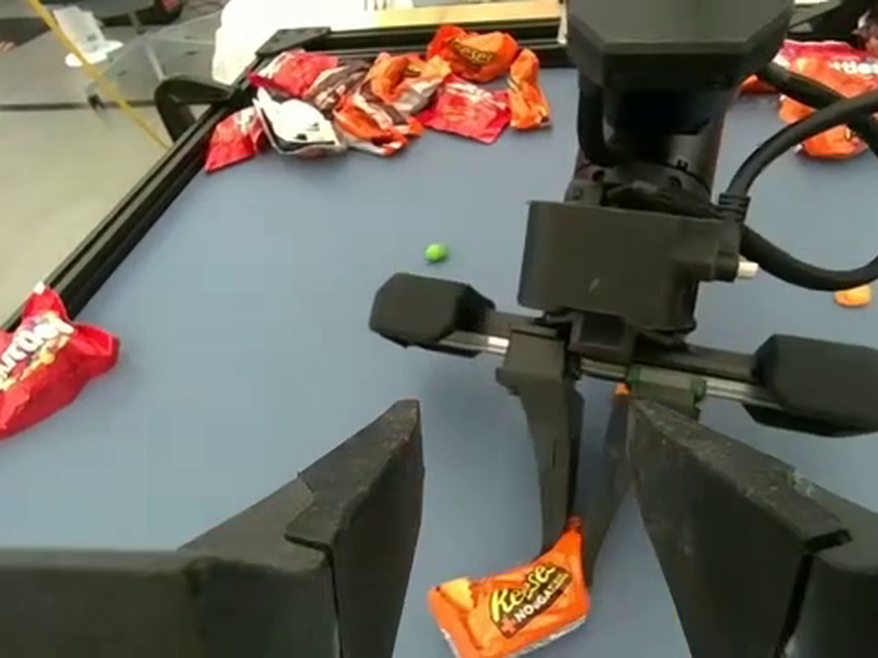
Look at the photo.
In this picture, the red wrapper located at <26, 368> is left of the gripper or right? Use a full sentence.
Compared with the jaws, the red wrapper located at <26, 368> is off to the left.
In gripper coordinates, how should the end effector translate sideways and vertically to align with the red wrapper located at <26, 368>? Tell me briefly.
Move 24.3 cm left and 6.5 cm down.
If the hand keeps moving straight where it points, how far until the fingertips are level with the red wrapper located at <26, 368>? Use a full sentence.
To be level with the red wrapper located at <26, 368>, the gripper must still advance 18.3 cm.
